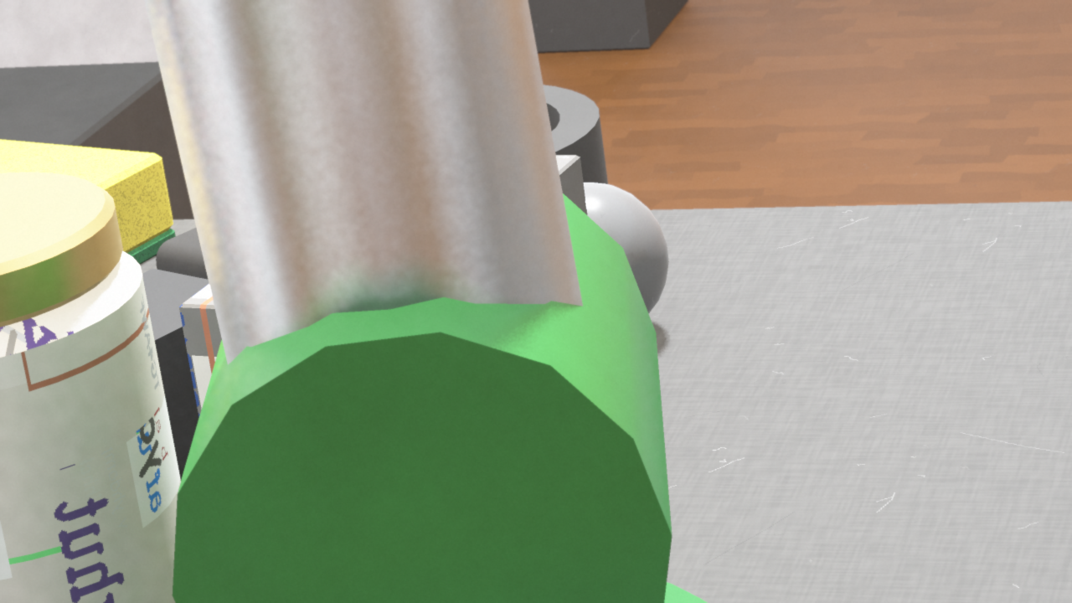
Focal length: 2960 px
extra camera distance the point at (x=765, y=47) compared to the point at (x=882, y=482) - 2.97 m
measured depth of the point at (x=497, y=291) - 0.59 m
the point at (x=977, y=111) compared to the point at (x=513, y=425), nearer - the point at (x=513, y=425)
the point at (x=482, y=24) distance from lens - 0.58 m
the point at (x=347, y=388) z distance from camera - 0.57 m
